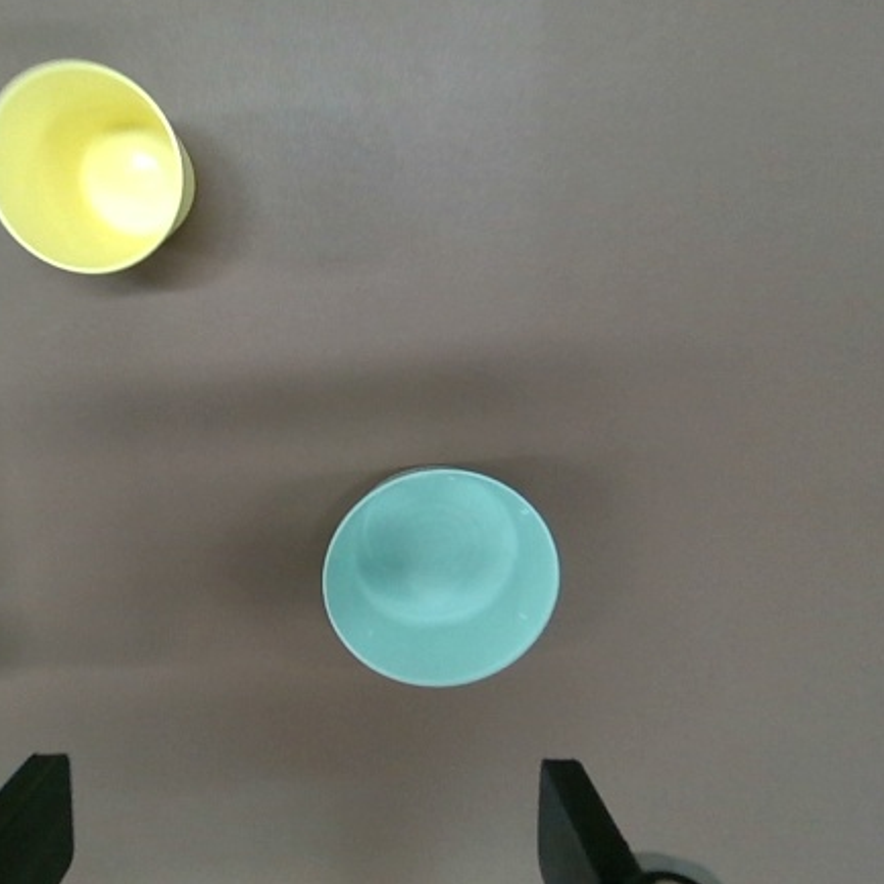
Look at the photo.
* **the cup at (x=442, y=574) distance to camera:** 18.0 inches
* **width across the cup at (x=442, y=574):** 5.0 inches
